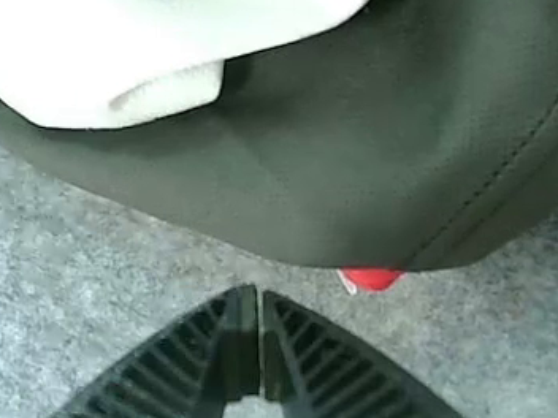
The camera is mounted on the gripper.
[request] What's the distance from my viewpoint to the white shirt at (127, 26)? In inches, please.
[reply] Around 5.3 inches.
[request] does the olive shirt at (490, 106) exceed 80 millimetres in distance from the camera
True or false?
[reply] true
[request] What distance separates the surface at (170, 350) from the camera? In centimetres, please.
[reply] Approximately 11.5 centimetres.
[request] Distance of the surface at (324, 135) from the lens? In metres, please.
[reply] I'd say 0.144 metres.
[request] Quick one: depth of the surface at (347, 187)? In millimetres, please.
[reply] Approximately 140 millimetres.
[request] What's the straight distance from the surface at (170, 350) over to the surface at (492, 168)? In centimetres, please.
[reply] Around 6.9 centimetres.
